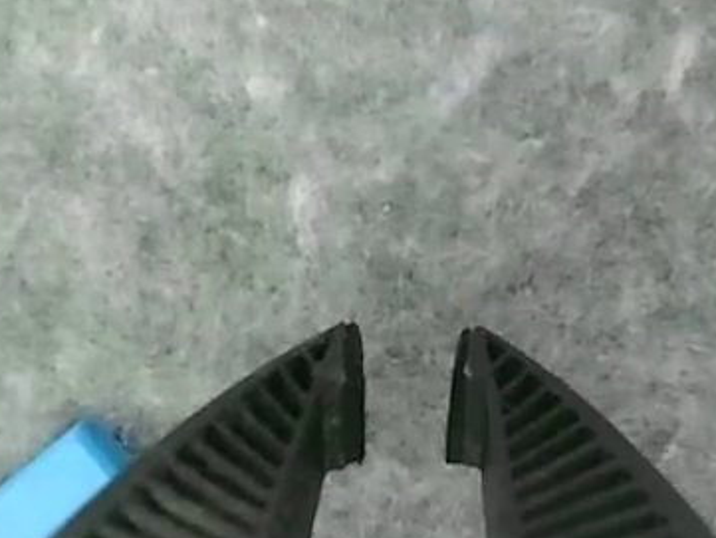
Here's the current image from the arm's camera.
Depth estimate for the point at (x=34, y=415), please. Answer in centimeters.
Answer: 13.6
depth of the point at (x=72, y=128)
Answer in centimeters.
Answer: 13.0
quick q: the point at (x=693, y=477) farther from cam than the point at (x=90, y=521)?
Answer: Yes.
Of the point at (x=623, y=112) and the point at (x=264, y=477), is the latter farther from the camera?
Answer: No.
How far are the point at (x=421, y=396) and the point at (x=72, y=128) from each other (centimeters)?
Answer: 6.4
From this vantage point, how far off is the point at (x=421, y=396) (centimeters)?
Answer: 13.7
